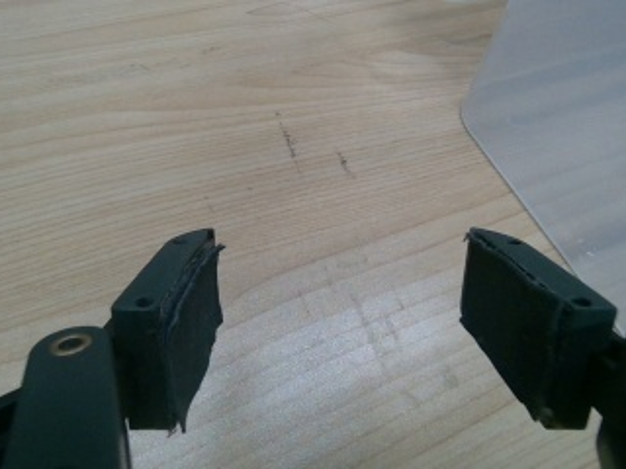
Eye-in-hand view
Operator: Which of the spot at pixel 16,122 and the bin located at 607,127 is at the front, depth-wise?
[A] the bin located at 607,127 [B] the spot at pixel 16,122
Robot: [A] the bin located at 607,127
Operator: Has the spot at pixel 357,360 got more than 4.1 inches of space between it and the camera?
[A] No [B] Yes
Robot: [B] Yes
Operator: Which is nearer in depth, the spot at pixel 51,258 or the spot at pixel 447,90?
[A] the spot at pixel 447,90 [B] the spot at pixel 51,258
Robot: [B] the spot at pixel 51,258
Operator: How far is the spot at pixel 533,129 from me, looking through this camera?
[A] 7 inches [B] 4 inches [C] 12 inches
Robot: [A] 7 inches
